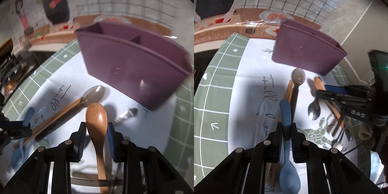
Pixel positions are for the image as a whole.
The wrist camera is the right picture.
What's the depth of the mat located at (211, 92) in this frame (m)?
0.118 meters.
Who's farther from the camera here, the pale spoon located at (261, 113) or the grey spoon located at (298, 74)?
The grey spoon.
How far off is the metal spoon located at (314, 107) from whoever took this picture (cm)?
19.6 centimeters.
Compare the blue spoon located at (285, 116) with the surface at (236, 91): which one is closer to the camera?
The blue spoon located at (285, 116).
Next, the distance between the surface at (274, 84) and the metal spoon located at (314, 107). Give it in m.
0.099 meters.
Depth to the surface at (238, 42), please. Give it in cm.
20.3 centimeters.
